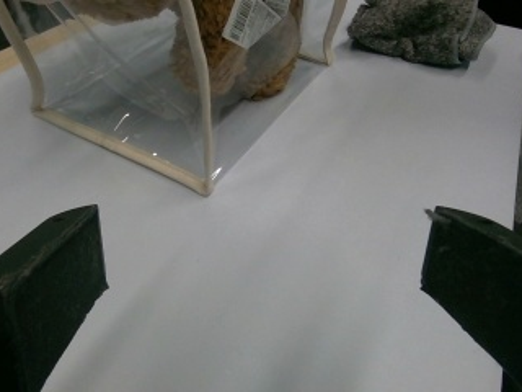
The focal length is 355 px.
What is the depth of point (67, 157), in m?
0.298
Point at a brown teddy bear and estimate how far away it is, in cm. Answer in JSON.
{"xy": [212, 49], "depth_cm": 27.1}
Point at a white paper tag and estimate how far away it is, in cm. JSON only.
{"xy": [250, 19], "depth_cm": 26.7}
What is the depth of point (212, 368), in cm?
19.0
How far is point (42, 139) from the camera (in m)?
0.313
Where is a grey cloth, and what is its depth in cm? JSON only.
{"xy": [418, 26], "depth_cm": 40.2}
